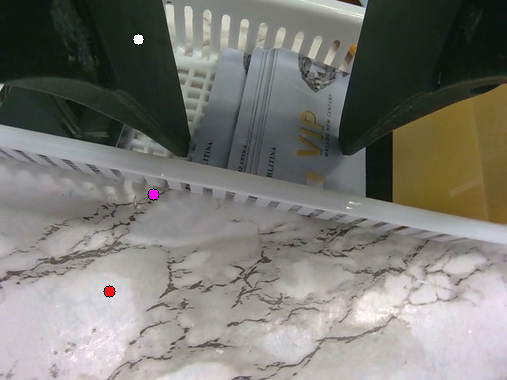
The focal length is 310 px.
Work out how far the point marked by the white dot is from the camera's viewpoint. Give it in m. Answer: 0.086
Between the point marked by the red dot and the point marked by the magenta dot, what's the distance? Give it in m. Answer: 0.044
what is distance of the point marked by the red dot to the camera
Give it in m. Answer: 0.125
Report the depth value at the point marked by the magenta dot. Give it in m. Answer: 0.143
